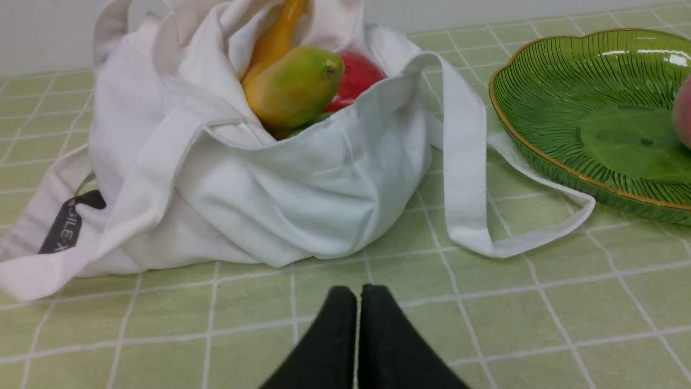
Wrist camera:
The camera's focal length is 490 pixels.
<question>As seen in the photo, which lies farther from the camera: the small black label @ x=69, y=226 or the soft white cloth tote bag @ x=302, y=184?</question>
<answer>The small black label.</answer>
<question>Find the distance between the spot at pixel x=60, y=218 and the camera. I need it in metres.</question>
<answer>About 0.332m.</answer>
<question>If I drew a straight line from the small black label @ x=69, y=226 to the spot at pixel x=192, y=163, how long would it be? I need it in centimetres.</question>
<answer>About 12.8cm.</answer>
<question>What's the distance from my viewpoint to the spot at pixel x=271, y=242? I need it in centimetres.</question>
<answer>About 29.5cm.</answer>
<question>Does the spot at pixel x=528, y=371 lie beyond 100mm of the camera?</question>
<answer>Yes.</answer>
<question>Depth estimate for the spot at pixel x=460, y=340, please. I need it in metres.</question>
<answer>About 0.262m.</answer>
